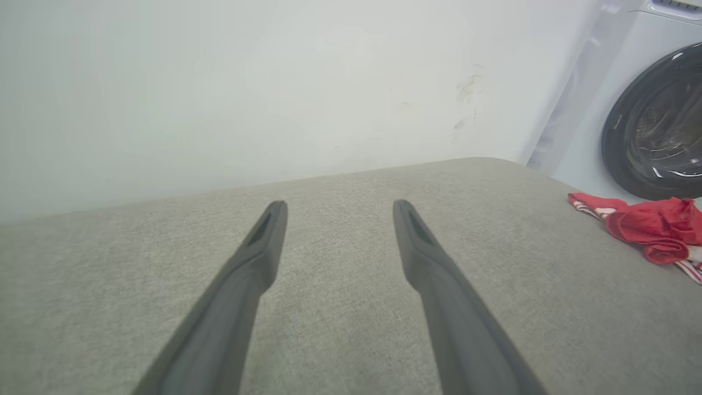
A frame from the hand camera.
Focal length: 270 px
[INFO] pixel (190, 74)/pixel (594, 234) closer to camera: pixel (594, 234)
[INFO] point-to-point distance pixel (196, 37)–pixel (561, 370) (inches): 19.3
[INFO] pixel (169, 195) depth (inches): 16.3
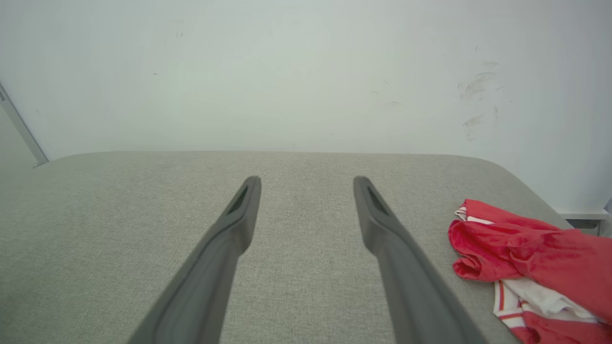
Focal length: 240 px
[INFO] pixel (142, 270)/pixel (357, 127) closer to camera: pixel (142, 270)
[INFO] point-to-point distance pixel (357, 127)–pixel (142, 270) (inches): 21.7
[INFO] pixel (494, 25) depth (inches): 19.2
